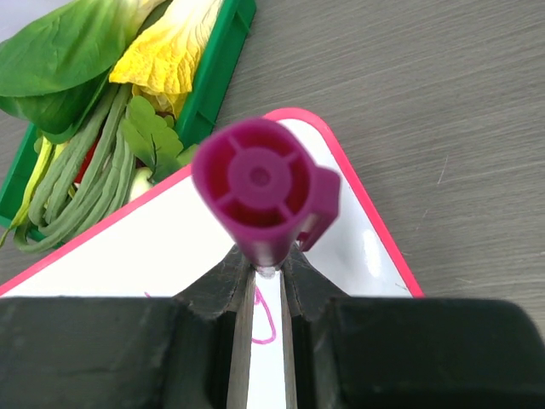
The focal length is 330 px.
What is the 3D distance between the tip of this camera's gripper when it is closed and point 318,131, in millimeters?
68

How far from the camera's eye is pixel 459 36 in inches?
12.37

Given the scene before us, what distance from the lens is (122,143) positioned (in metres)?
0.325

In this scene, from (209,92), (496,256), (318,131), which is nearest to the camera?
(318,131)

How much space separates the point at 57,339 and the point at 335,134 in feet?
1.066

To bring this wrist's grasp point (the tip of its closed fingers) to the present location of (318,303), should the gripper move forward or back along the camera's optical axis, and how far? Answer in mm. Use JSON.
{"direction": "back", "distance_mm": 73}

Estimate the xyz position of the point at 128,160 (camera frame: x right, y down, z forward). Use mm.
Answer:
(-139, -42, 318)

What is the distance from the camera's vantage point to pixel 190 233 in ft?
0.628

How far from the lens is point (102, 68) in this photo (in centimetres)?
30.2

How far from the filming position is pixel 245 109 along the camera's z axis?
1.252 feet

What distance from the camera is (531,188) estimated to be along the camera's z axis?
26.3 centimetres

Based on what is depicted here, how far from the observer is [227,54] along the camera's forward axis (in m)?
0.376

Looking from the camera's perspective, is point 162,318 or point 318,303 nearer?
point 162,318

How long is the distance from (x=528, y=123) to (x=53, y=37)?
1.349 ft

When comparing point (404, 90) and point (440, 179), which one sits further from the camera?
point (404, 90)

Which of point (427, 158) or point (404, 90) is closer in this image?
point (427, 158)

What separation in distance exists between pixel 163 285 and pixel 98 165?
0.584 ft

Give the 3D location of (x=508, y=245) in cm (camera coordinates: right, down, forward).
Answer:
(18.5, 3.3, 25.9)

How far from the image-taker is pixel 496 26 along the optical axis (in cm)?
30.5

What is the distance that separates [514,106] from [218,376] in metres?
0.330

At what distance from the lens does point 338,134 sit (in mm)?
334

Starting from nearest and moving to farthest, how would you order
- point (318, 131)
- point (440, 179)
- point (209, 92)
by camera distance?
point (318, 131) < point (440, 179) < point (209, 92)

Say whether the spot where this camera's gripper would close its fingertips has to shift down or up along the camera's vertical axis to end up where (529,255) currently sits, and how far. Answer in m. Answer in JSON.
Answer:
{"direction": "down", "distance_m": 0.021}

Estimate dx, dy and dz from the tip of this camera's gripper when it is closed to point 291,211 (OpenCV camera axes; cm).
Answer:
(0.6, -1.7, -8.8)

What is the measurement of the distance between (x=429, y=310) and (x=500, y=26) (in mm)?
374

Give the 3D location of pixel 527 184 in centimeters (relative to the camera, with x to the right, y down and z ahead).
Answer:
(20.4, -1.6, 26.5)

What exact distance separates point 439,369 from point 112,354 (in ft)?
0.099
